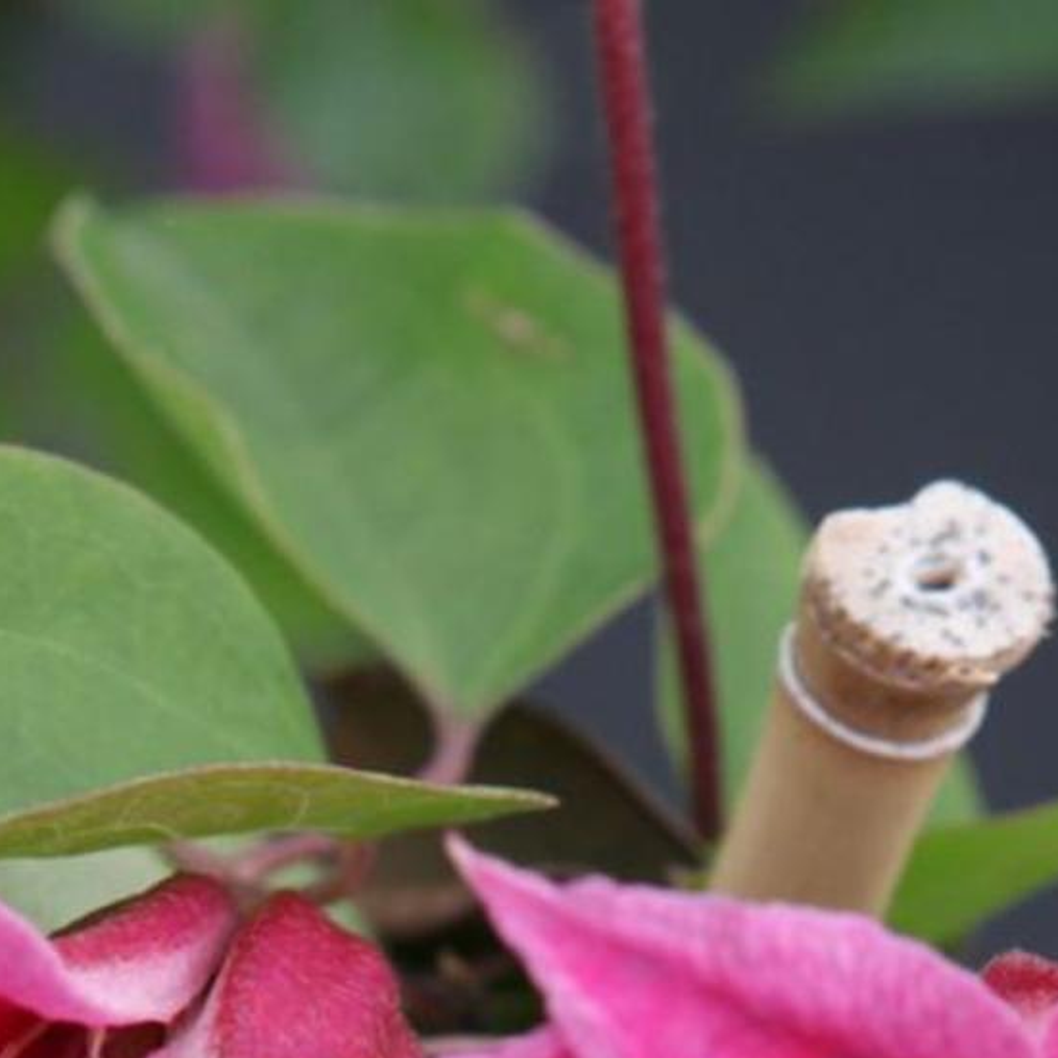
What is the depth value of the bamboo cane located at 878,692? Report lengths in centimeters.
24.1
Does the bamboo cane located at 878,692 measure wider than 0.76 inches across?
no
